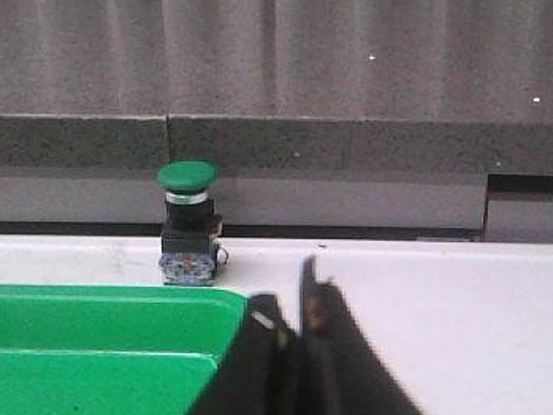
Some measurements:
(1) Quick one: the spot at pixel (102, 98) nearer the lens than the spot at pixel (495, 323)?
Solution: no
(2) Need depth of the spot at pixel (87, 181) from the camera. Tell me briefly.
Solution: Depth: 0.576m.
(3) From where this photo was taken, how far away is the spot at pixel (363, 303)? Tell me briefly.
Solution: About 0.499m.
